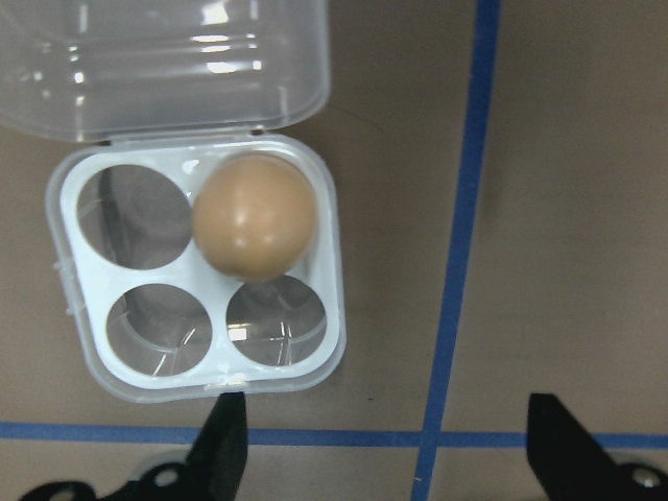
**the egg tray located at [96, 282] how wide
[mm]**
123 millimetres

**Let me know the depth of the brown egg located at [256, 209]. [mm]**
158 millimetres

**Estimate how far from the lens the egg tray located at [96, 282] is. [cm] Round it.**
19 centimetres

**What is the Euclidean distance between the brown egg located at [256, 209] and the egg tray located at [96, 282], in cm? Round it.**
8 centimetres

